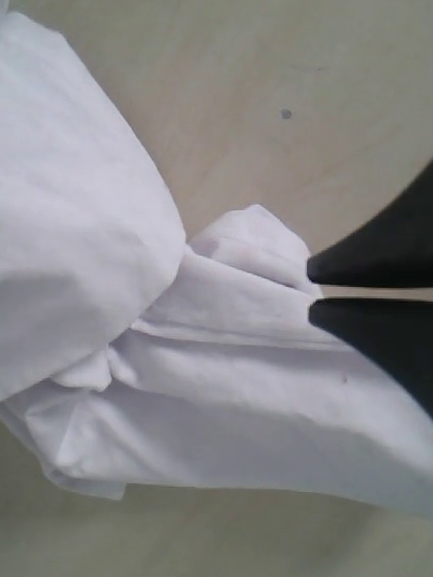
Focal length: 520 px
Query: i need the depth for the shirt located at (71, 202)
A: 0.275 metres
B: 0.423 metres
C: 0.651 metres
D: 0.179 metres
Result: D
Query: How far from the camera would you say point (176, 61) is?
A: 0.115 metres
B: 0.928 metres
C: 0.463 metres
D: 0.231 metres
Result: D
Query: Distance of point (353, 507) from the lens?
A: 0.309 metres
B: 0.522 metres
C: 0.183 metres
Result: A
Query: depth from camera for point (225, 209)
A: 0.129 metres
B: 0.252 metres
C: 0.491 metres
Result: B
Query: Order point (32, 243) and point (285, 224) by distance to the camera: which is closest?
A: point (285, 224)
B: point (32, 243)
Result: B
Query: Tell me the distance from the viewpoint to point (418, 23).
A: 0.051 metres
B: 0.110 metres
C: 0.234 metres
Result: C
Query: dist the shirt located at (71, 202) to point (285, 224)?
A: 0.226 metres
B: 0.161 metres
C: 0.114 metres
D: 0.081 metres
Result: C
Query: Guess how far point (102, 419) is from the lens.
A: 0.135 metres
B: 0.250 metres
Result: B
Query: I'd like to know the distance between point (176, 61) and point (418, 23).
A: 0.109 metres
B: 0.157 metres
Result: A
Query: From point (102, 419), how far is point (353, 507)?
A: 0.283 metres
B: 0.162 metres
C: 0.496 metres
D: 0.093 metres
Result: B
